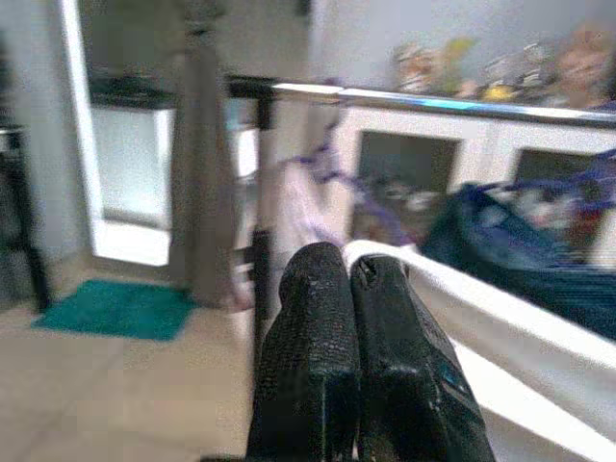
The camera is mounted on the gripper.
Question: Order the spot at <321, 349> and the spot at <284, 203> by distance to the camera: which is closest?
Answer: spot at <321, 349>

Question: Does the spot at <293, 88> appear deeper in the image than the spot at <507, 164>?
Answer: no

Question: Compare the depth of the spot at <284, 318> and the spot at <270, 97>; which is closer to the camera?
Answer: spot at <284, 318>

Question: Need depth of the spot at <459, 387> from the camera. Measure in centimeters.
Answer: 6.2

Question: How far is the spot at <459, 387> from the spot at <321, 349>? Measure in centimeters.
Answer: 2.3

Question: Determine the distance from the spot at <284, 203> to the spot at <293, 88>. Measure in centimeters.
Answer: 13.8

